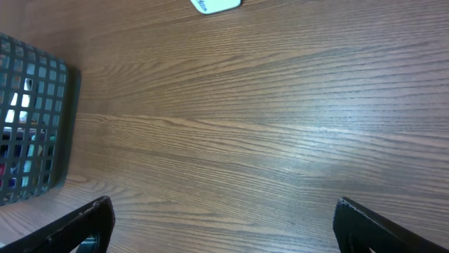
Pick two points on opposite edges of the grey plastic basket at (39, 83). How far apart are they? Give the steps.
Real size: about 34.3 cm
Opposite edges: (40, 50), (40, 194)
Size in pixels = 194 - 50 = 144 px
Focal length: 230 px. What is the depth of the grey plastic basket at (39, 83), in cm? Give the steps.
Depth = focal length * real size / size in pixels = 230 * 34.3 / 144 = 54.8 cm
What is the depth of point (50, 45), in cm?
70.6
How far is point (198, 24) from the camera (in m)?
0.46
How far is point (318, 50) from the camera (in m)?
0.35
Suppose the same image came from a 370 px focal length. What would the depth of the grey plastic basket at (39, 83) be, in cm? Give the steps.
Depth = focal length * real size / size in pixels = 370 * 34.3 / 144 = 88.1 cm
